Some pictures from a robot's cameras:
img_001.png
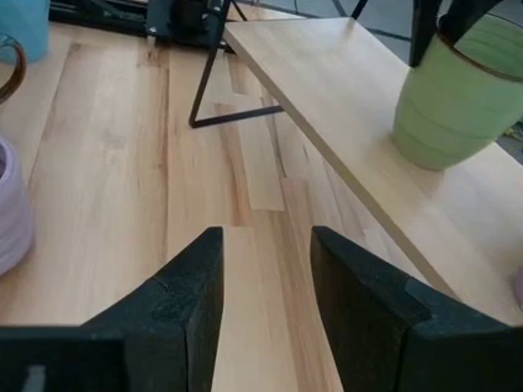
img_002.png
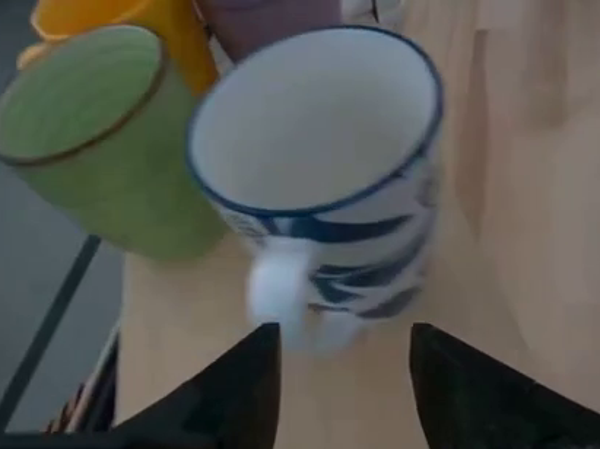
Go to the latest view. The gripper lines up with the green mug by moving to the left.
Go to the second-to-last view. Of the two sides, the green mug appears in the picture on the right.
